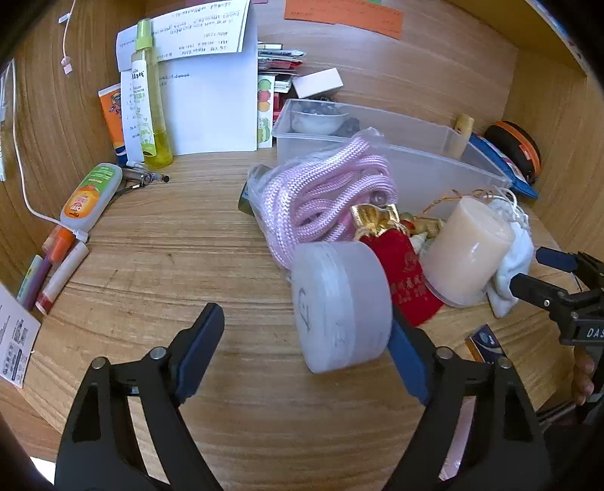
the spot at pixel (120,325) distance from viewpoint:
4.7 inches.
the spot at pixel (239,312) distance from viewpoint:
5.6 inches.
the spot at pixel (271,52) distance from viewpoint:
9.7 inches.
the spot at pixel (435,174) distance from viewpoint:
7.3 inches.
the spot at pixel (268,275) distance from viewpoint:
6.4 inches.
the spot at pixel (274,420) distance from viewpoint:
3.8 inches.
